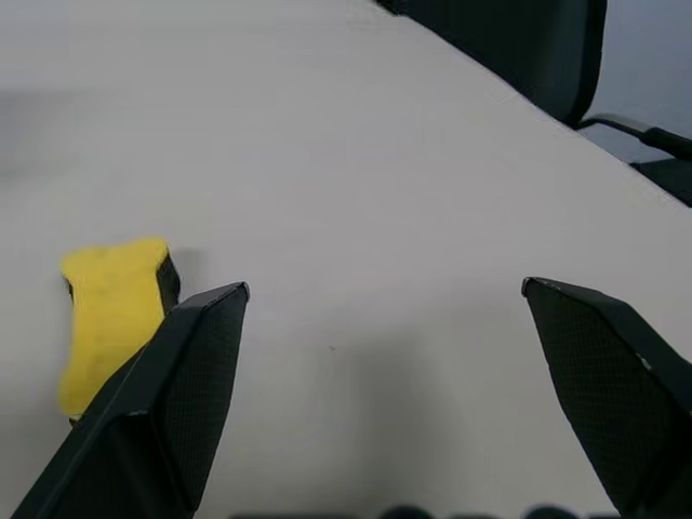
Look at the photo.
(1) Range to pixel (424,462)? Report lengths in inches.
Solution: About 4.9 in from the camera.
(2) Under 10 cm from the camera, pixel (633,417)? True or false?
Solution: True
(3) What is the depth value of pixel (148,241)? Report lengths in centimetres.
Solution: The depth is 15.5 cm.
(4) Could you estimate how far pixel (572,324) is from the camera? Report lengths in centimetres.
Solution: The depth is 8.3 cm.
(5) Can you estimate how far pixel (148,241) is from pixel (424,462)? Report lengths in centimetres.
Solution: roughly 11.9 cm
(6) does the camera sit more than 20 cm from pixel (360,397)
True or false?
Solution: False
